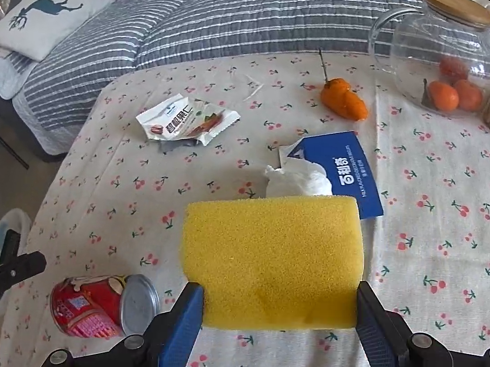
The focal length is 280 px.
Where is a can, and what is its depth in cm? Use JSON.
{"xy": [104, 307], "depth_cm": 15.6}
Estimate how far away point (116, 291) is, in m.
0.162
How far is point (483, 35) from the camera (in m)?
0.181
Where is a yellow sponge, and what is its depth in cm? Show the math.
Position in the image: (277, 264)
Opposite edges: (182, 264), (363, 261)
Size in pixels = sqrt((363 - 182)^2 + (264 - 261)^2) = 181 px
True size: about 7.7 cm
Depth = focal length * true size / size in pixels = 280 * 7.7 / 181 = 11.9 cm
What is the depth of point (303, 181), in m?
0.174
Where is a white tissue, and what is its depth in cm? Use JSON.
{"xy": [300, 176], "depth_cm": 17.9}
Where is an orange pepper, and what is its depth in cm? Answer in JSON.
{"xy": [338, 96], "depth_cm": 25.9}
